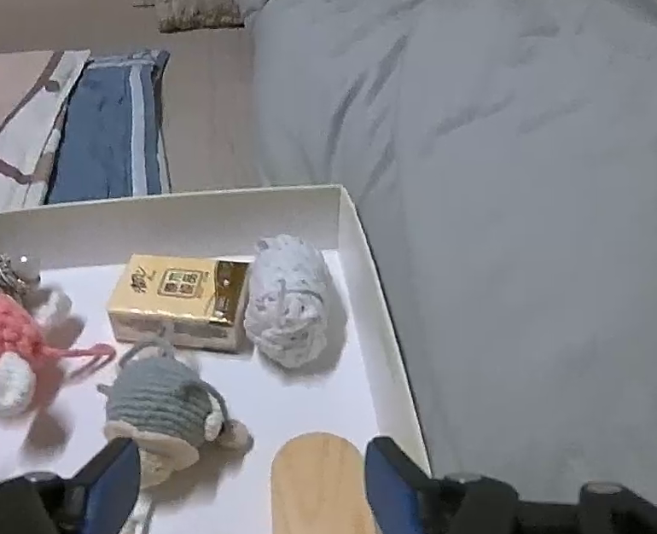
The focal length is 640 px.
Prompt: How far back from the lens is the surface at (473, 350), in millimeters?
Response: It's 259 mm away.

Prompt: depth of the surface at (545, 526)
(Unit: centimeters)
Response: About 8.5 cm.

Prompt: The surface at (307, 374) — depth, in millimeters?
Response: About 345 mm.

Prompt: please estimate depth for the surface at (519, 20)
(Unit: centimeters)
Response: 40.4 cm from the camera.

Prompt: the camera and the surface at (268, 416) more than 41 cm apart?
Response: no

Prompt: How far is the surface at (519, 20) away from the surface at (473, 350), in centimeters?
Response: It comes to 26.1 cm.

